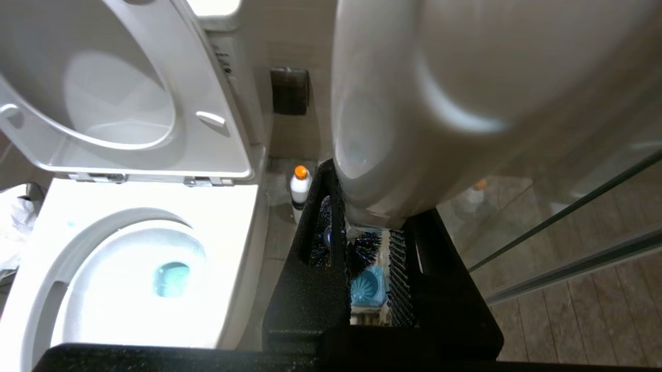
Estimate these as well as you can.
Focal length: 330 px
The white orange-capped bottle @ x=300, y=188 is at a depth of 882 millimetres.
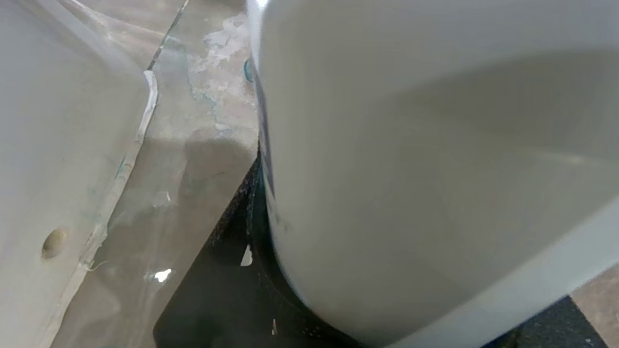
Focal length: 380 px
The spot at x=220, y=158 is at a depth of 250 millimetres.
